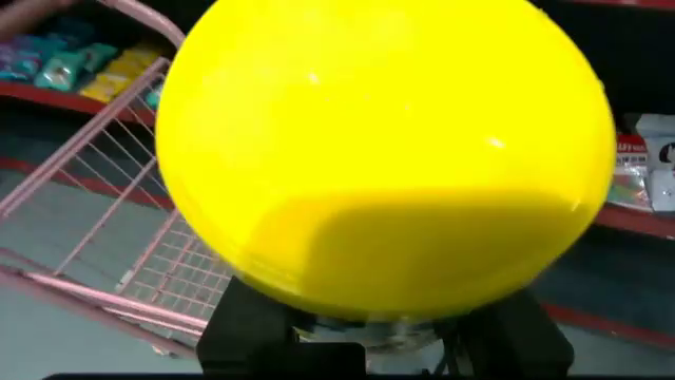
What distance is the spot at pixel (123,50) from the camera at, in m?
1.033 meters.
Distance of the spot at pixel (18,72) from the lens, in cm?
95.4 centimeters.
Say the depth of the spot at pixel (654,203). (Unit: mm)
680 millimeters.
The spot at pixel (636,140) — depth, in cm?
72.2 centimeters.
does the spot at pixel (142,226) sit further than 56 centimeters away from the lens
Yes.
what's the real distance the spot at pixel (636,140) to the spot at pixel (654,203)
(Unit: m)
0.139 meters.
